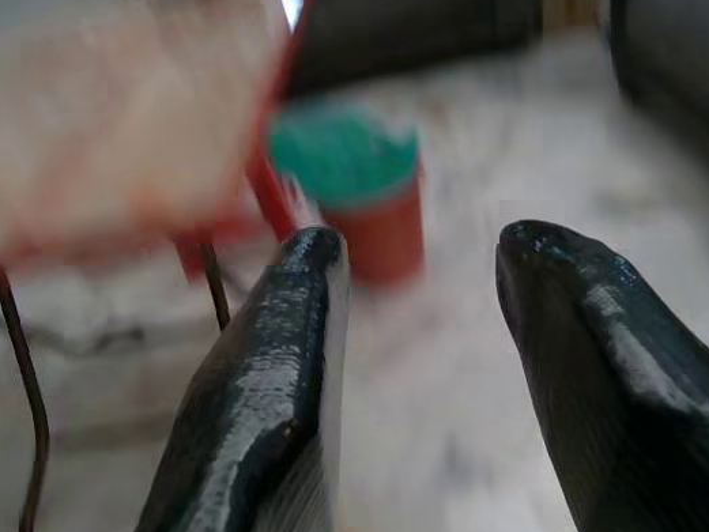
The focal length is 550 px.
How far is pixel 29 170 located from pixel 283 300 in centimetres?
40.9

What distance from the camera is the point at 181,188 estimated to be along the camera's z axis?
32.4 cm

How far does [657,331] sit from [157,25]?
0.778 meters

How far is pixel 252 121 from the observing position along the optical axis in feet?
1.251

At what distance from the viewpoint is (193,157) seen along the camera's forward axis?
1.162 feet

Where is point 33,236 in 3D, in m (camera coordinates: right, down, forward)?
(-0.185, -0.018, 0.323)

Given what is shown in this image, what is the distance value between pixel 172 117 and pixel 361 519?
68.2 centimetres

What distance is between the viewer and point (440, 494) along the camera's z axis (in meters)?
0.855

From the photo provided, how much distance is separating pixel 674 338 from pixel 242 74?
0.455 meters

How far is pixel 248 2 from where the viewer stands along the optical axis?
0.694 metres

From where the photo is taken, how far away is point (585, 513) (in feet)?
0.233

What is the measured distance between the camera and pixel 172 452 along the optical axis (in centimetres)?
5.7

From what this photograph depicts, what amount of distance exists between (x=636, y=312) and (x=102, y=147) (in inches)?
16.19

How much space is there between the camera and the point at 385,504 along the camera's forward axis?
0.865 metres

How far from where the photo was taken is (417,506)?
851 millimetres

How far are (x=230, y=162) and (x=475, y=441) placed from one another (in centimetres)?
71.8

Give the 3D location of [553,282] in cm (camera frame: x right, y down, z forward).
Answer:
(2.7, 0.2, 7.4)

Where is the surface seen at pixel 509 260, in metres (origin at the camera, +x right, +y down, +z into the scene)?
(0.026, -0.001, 0.093)

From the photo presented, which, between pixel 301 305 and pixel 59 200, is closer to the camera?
pixel 301 305
